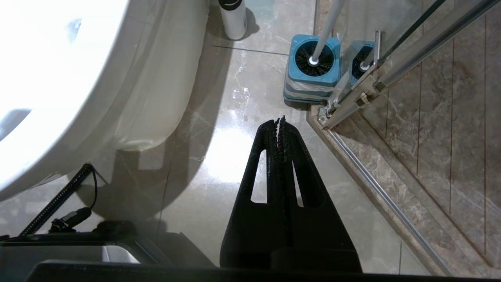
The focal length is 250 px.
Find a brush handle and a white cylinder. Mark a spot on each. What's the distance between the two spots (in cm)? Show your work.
Brush handle: at (327, 27), depth ≈ 40.1 cm
White cylinder: at (232, 17), depth ≈ 60.3 cm
Offset across the image ≈ 20.2 cm
Depth offset = 60.3 - 40.1 = 20.2 cm
Straight-line distance = √(offset across the image² + depth offset²) = √(20.2² + 20.2²) = 28.6 cm
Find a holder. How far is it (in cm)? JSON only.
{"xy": [311, 74], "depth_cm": 51.2}
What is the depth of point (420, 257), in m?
0.58
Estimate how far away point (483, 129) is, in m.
0.64
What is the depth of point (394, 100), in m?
0.65
